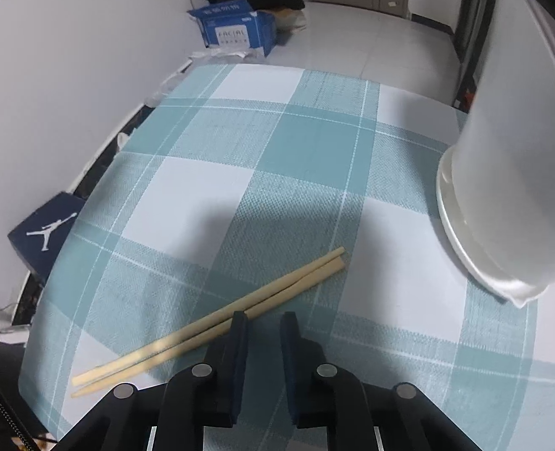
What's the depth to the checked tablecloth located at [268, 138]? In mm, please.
~180 millimetres
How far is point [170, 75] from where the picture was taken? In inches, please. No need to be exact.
~36 inches
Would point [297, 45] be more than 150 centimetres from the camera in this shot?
no
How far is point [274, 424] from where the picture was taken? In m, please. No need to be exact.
~0.10 metres
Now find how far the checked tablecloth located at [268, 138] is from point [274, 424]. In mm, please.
~178 millimetres
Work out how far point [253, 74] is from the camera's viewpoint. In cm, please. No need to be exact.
~22 centimetres
